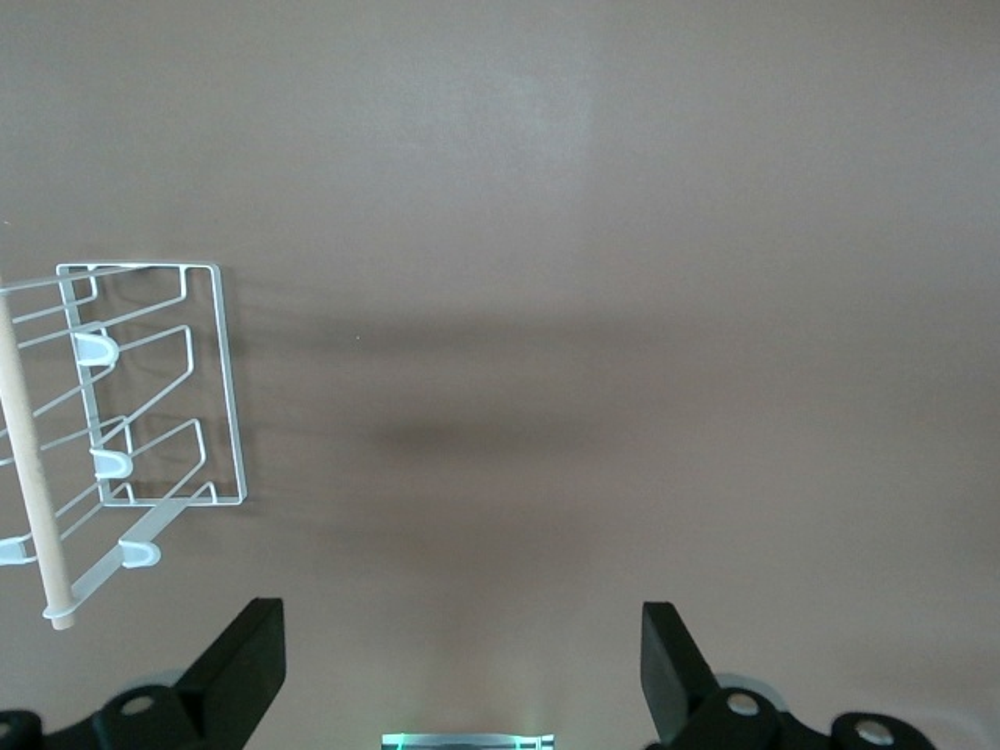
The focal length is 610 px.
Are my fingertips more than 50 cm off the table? no
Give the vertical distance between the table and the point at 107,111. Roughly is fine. 0 cm
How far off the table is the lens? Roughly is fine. 53 cm
